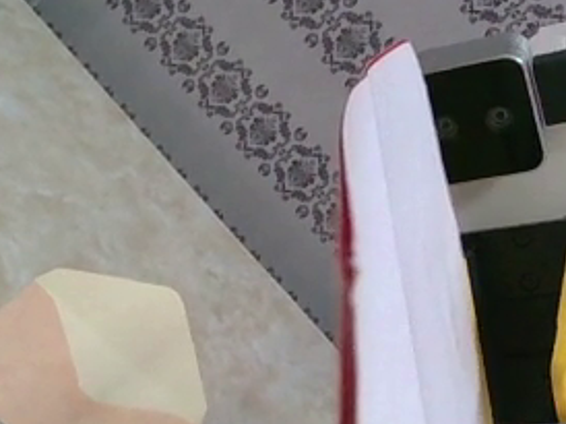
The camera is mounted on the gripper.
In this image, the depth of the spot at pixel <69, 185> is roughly 69.4 centimeters.
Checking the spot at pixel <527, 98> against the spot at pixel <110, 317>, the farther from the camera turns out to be the spot at pixel <110, 317>.
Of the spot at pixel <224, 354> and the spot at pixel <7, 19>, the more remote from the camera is the spot at pixel <7, 19>.
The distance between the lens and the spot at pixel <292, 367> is 74.0 centimeters.
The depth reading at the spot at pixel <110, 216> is 70.6 centimeters.
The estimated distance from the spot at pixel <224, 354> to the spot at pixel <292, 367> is 8.3 centimeters.
